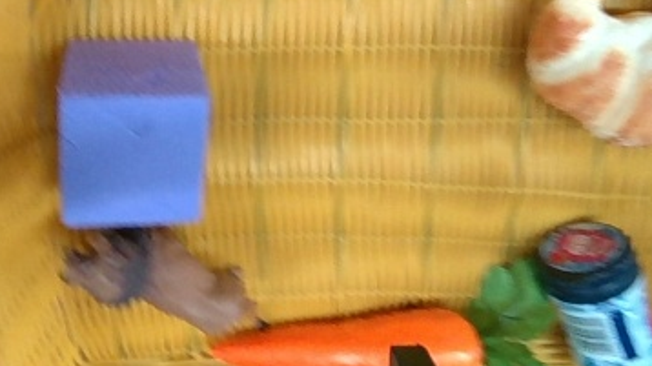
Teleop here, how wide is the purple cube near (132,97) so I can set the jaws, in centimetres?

6.0

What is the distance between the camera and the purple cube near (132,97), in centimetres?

27.8

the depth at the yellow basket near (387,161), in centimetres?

37.0

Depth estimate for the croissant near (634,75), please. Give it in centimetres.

31.5

